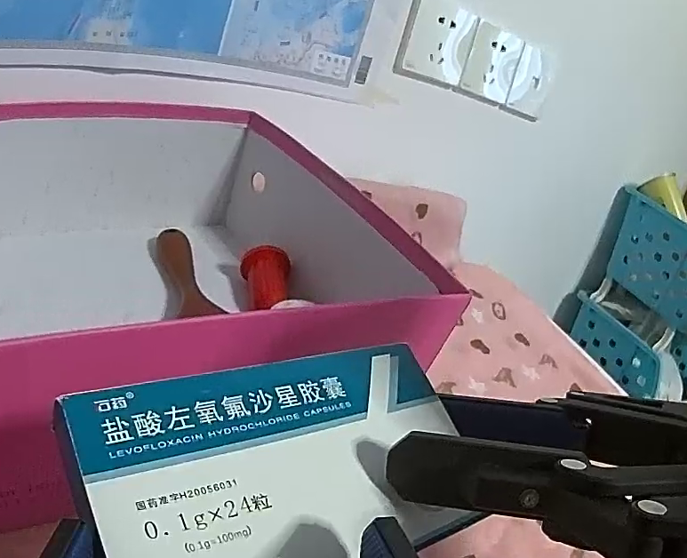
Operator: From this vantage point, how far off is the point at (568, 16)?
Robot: 58.5cm
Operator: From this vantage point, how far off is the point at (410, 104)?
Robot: 53.6cm
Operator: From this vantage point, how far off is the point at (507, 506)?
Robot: 12.1cm
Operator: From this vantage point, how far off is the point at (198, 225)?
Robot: 44.3cm
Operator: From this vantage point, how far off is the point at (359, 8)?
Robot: 44.7cm
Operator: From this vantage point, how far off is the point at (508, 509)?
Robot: 12.1cm
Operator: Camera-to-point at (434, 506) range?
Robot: 14.5cm
